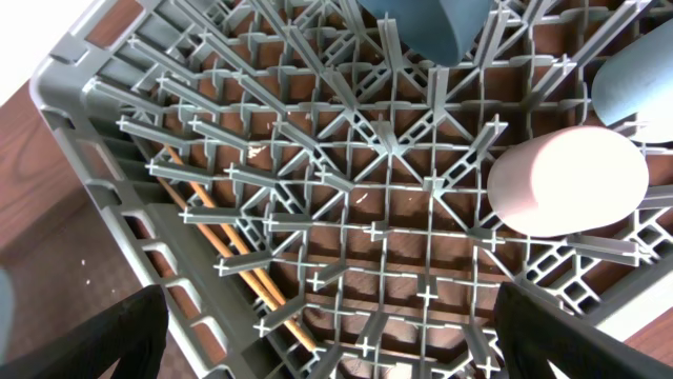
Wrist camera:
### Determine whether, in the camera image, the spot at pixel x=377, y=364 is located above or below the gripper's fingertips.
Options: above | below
below

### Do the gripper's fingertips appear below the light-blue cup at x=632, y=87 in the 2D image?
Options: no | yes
yes

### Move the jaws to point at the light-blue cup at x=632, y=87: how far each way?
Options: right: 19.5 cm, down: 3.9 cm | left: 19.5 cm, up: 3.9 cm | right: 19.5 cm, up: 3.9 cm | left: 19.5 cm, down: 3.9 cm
right: 19.5 cm, up: 3.9 cm

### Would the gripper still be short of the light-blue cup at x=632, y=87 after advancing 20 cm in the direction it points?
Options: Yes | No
No

